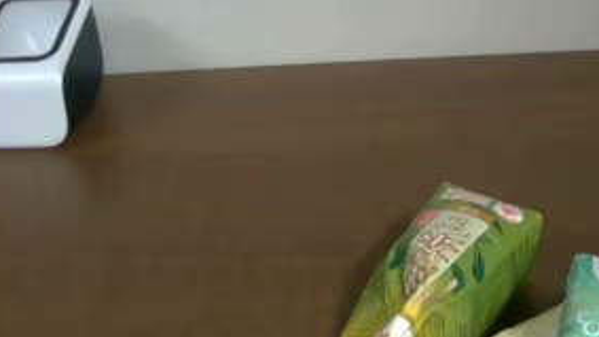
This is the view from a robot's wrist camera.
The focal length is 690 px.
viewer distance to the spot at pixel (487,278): 313 millimetres
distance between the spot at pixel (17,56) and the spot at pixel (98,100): 93 millimetres
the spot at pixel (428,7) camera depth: 608 millimetres
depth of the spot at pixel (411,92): 573 millimetres
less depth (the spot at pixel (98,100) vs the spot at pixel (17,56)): The spot at pixel (17,56)
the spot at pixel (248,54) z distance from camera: 640 millimetres
